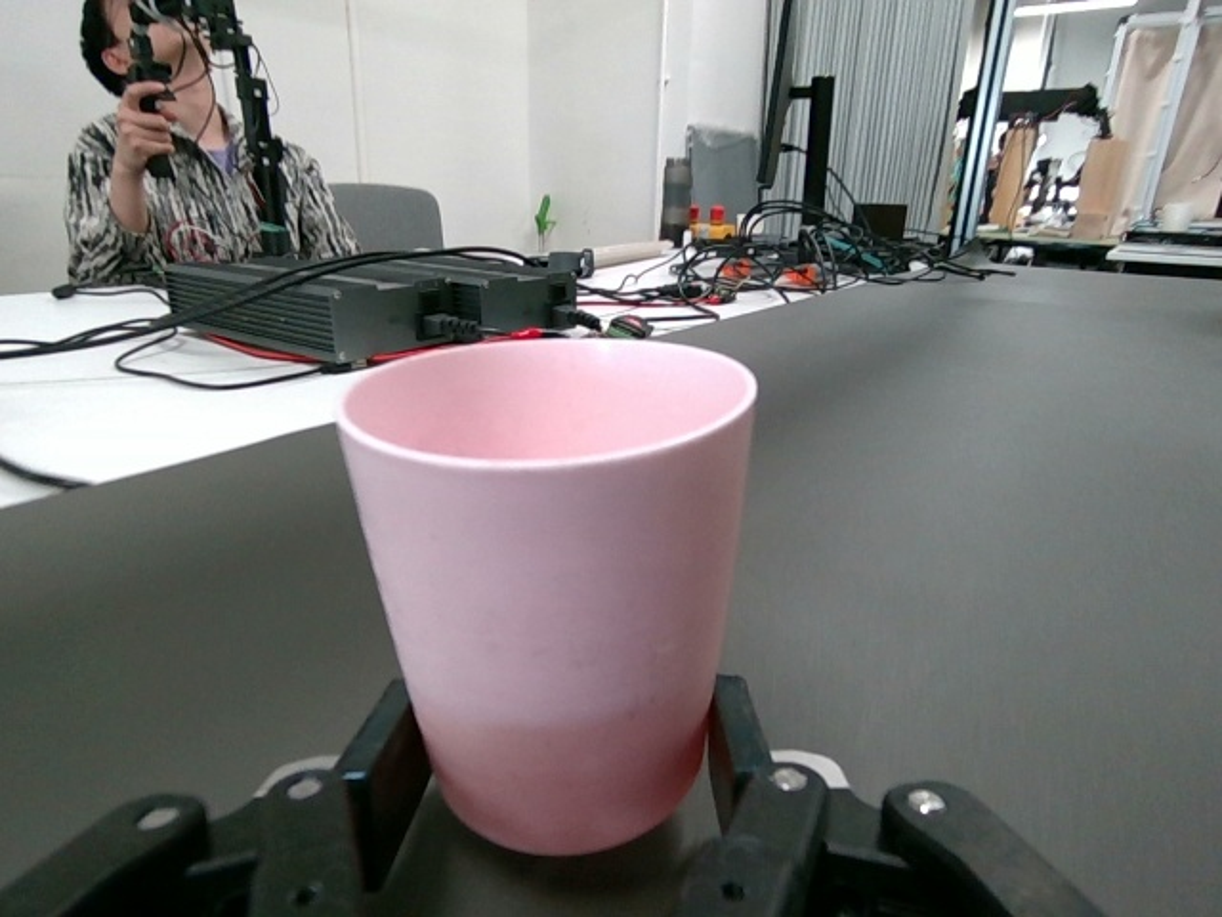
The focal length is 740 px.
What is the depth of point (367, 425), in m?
0.122
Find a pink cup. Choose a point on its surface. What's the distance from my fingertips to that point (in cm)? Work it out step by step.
Where the fingertips would meet: pixel (570, 746), depth ≈ 16.4 cm
Pink cup: pixel (548, 486), depth ≈ 9.2 cm
Forward = object depth − fingertip depth = 9.2 − 16.4 = -7.2 cm
Right of the fingertips ≈ 0.2 cm
Down from the fingertips ≈ -6.0 cm
Straight-line distance = √(forward² + right² + down²) = √((-7.2)² + 0.2² + (-6.0)²) = 9.4 cm
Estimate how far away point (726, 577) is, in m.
0.124
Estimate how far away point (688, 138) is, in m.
2.477
